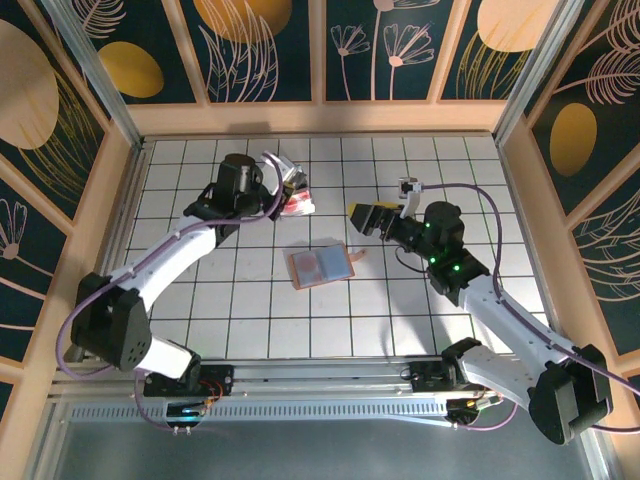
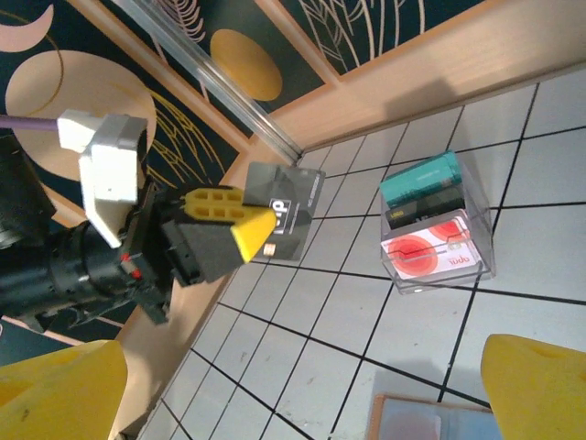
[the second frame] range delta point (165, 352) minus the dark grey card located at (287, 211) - 19.5 inches
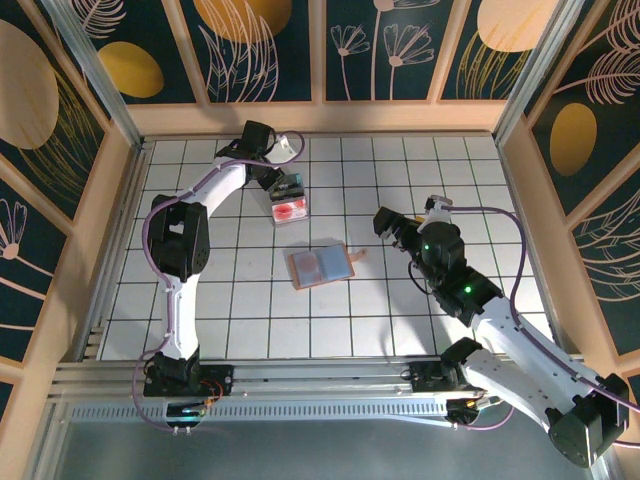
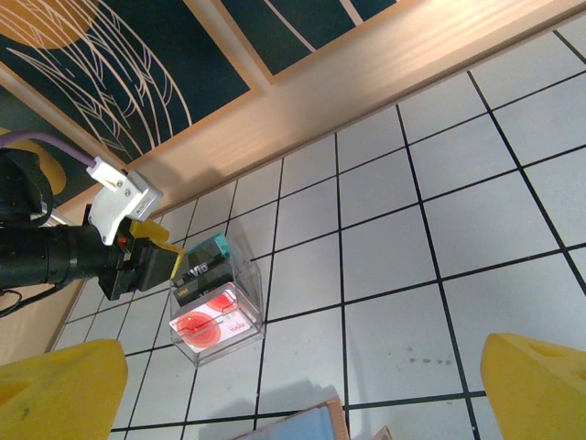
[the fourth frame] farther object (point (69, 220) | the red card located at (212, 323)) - Point (69, 220)
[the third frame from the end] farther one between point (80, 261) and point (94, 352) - Point (80, 261)
